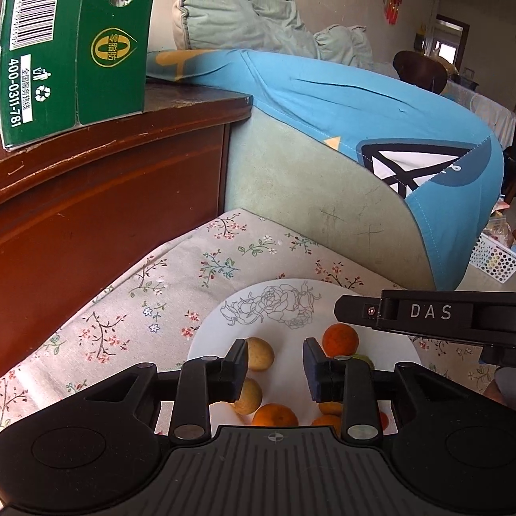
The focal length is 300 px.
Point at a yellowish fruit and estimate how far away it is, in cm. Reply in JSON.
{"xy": [261, 353], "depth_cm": 22.2}
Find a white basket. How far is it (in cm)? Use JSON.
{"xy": [498, 258], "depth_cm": 94.5}
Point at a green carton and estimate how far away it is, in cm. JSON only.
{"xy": [74, 67], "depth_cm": 12.2}
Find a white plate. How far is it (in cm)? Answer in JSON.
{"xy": [217, 329], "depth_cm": 24.9}
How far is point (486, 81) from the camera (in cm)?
271.4
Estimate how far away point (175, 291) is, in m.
0.281
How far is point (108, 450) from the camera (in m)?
0.048
